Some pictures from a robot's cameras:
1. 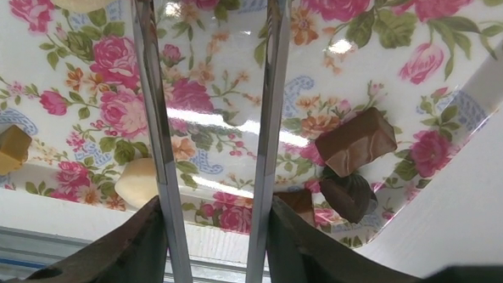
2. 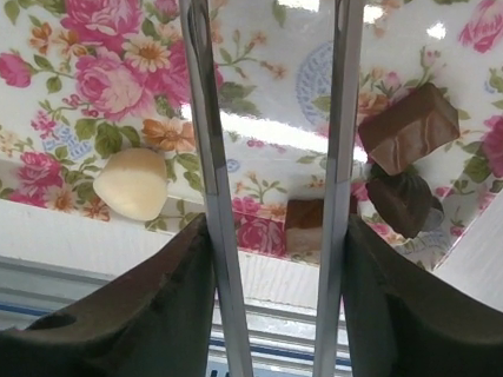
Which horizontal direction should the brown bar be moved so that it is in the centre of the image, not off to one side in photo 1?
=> left
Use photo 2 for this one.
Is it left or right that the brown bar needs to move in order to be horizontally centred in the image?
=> left
